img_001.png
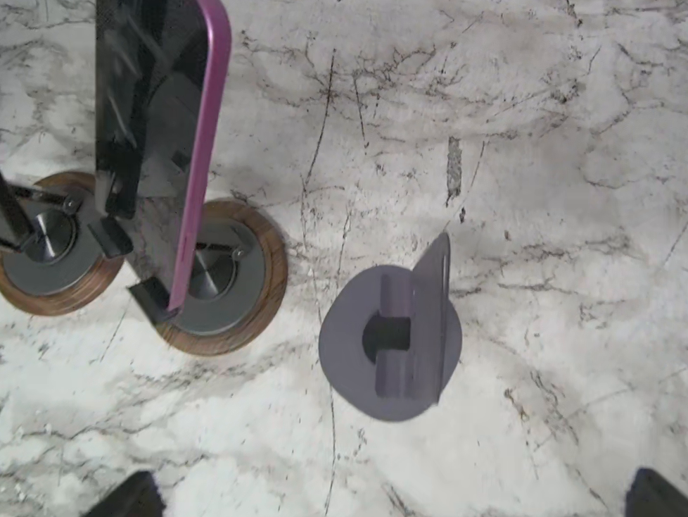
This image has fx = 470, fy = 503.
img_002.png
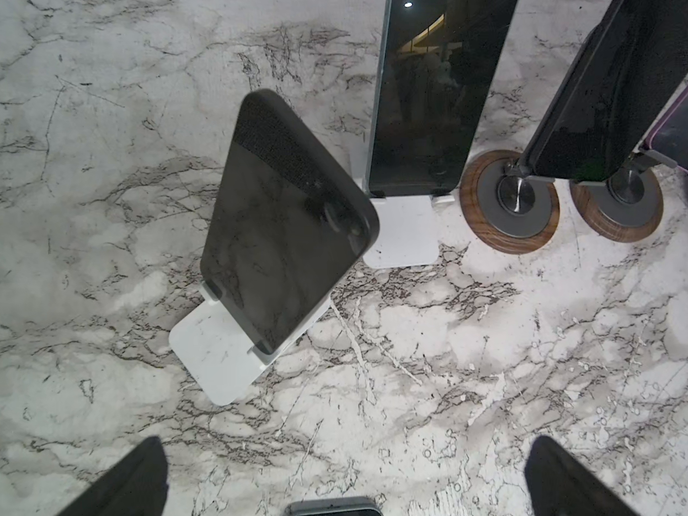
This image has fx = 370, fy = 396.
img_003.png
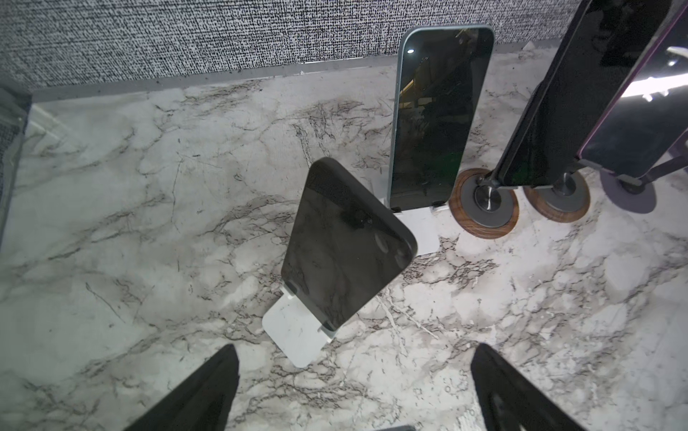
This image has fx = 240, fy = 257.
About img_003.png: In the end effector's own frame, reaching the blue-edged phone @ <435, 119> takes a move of 0.071 m to the right, 0.068 m up and 0.153 m forward.
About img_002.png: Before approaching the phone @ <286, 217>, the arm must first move 0.023 m to the left and 0.028 m up.
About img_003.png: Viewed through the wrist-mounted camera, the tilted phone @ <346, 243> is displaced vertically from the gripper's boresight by 0.013 m up.
